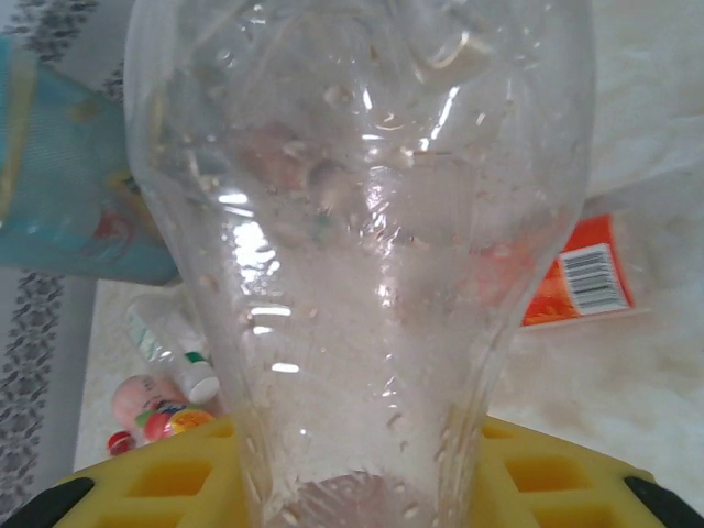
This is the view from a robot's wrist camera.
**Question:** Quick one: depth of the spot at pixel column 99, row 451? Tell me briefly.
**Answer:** 0.656 metres from the camera.

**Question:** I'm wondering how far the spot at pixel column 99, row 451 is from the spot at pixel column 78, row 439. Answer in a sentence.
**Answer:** They're about 0.087 metres apart.

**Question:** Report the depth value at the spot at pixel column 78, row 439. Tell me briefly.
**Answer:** Around 0.711 metres.

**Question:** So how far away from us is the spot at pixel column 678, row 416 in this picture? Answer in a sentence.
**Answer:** I'd estimate 0.235 metres.

